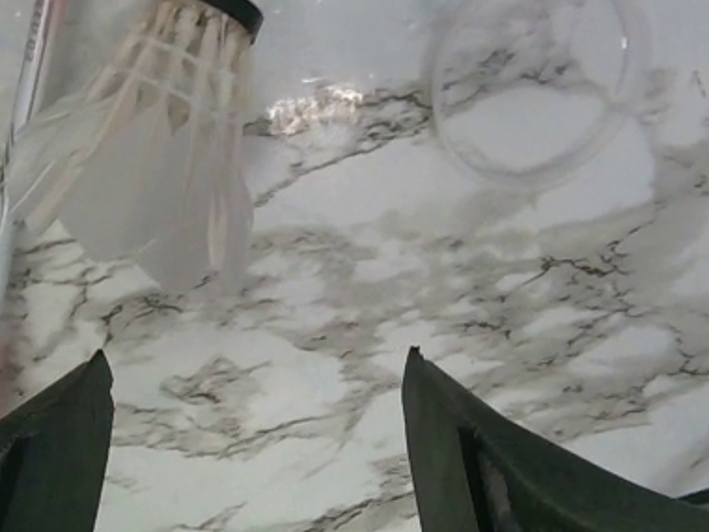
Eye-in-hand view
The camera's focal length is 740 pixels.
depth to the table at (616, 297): 273 mm
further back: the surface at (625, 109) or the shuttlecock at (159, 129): the surface at (625, 109)
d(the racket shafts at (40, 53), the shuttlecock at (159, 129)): 41 mm
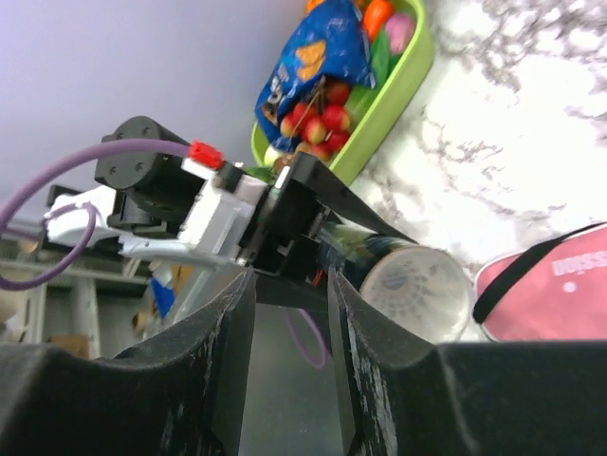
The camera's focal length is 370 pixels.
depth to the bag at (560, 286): 359 mm
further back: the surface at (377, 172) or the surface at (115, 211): the surface at (377, 172)
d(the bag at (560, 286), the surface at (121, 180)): 401 mm
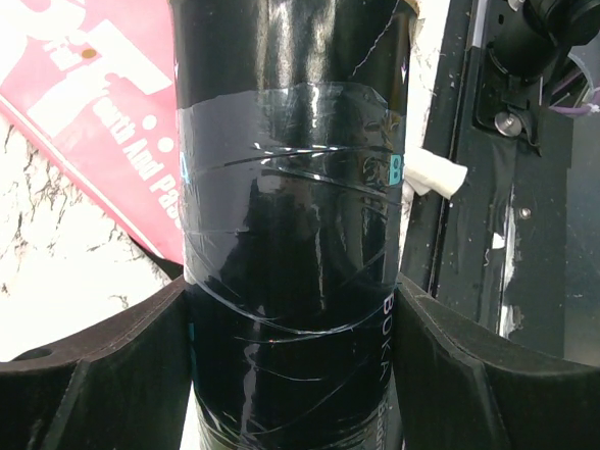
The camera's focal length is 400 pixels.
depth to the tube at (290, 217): 94 mm
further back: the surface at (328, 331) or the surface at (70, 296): the surface at (70, 296)
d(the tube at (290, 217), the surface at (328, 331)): 31 mm
